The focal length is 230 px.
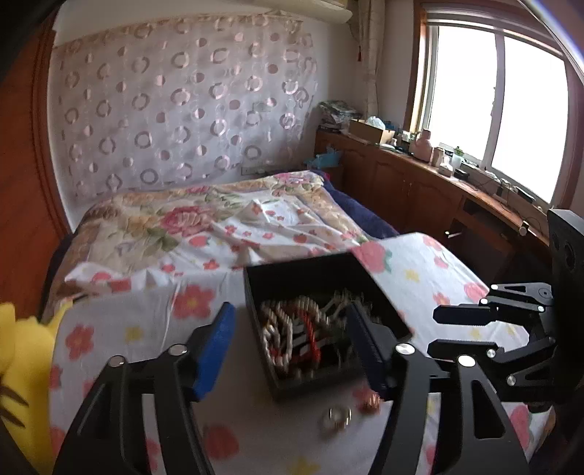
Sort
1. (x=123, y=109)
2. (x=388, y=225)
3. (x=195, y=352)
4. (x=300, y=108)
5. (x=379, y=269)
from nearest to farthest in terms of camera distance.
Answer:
(x=195, y=352), (x=379, y=269), (x=388, y=225), (x=123, y=109), (x=300, y=108)

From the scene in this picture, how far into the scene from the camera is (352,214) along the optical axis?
1069 mm

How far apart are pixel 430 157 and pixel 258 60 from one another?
1570mm

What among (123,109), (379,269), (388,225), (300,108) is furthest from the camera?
(300,108)

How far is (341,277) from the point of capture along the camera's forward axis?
0.26 meters

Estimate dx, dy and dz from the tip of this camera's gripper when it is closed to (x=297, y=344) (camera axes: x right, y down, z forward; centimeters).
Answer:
(0.6, 5.1, 5.8)

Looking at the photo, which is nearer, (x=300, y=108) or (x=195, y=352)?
(x=195, y=352)

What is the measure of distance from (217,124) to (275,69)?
2.276ft

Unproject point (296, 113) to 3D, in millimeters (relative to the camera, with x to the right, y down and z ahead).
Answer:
(41, -1227, 1787)

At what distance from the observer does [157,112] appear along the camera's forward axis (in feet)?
4.16

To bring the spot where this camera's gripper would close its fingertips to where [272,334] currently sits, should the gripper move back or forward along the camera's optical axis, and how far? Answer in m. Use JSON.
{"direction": "forward", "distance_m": 0.067}

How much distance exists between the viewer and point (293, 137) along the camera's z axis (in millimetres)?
1915

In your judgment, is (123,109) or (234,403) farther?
(123,109)

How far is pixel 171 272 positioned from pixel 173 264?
0.120 feet

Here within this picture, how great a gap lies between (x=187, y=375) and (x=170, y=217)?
0.98 m

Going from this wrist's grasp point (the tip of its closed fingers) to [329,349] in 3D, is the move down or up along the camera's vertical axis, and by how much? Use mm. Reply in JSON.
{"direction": "down", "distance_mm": 63}

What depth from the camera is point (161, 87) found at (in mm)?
1161

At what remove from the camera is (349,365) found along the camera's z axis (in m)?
0.15

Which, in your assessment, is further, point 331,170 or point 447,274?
point 331,170

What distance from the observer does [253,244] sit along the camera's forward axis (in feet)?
2.46

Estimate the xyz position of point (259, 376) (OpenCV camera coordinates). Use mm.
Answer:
(-30, 120, 185)

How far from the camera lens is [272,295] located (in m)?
0.24

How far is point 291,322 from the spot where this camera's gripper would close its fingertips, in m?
0.09

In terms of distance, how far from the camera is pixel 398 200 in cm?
142.5

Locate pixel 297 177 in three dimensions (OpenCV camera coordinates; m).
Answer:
(0.035, -0.424, 1.297)

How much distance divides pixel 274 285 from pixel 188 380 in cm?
17.9

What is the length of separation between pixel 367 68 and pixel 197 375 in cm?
231.5
